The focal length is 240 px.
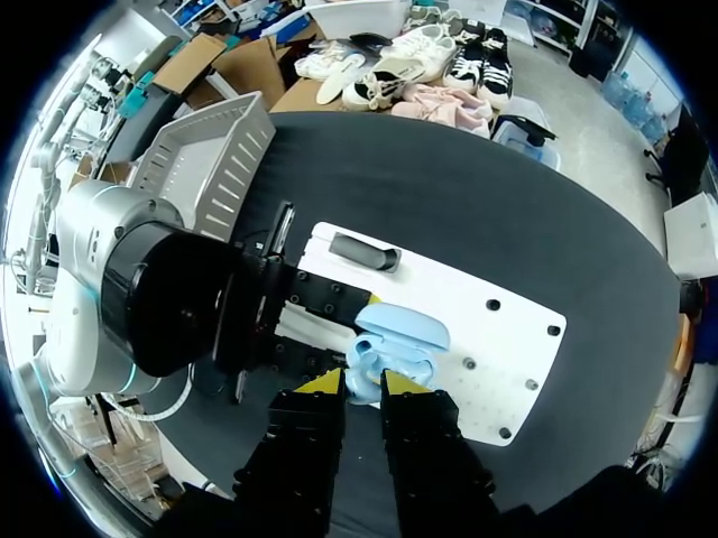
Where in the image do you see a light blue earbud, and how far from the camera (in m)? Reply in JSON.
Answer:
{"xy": [362, 376], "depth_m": 0.099}

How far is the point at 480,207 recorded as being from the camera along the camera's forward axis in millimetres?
224

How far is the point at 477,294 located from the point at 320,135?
28.0 cm

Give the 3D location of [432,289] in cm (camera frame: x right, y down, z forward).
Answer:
(6.5, 0.8, 21.9)

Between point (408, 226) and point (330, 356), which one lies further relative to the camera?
point (408, 226)

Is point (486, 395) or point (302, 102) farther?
point (302, 102)

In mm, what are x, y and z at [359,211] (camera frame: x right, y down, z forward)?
(-5, -77, 251)

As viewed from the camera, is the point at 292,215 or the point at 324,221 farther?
the point at 324,221

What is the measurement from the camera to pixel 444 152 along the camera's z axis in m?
0.238

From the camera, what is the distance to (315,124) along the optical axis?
0.280m

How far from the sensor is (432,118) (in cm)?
42.2

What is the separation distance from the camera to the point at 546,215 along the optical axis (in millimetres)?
206

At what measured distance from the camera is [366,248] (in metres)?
0.211

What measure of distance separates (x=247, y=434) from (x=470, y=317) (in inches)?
12.82

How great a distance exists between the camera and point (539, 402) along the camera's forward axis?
187mm

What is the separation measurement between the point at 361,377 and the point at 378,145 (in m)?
0.263

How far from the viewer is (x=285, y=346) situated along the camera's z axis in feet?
0.420

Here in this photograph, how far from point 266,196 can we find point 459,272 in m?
0.253
